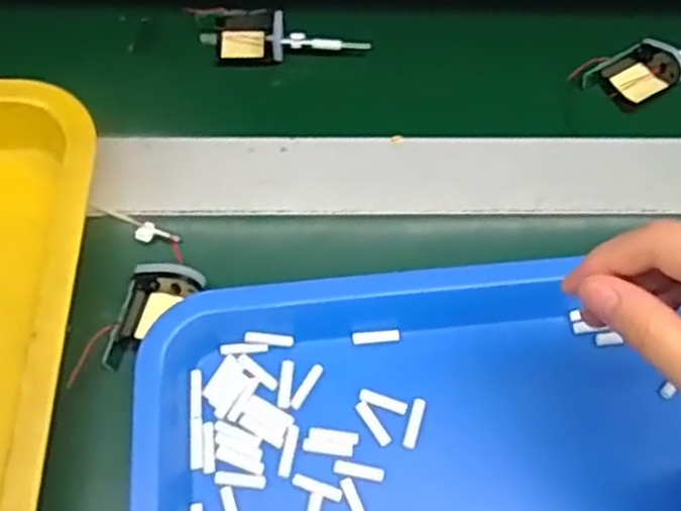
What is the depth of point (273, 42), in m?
0.473
